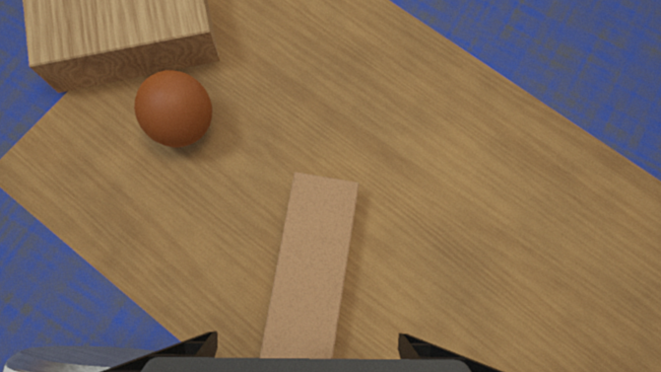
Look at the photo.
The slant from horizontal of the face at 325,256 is 0 deg.
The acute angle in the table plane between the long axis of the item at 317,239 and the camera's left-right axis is 81 deg.
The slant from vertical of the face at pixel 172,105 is 65 deg.
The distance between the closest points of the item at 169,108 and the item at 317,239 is 5.7 centimeters.
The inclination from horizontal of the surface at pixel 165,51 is 90 deg.
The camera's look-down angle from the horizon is 73 deg.
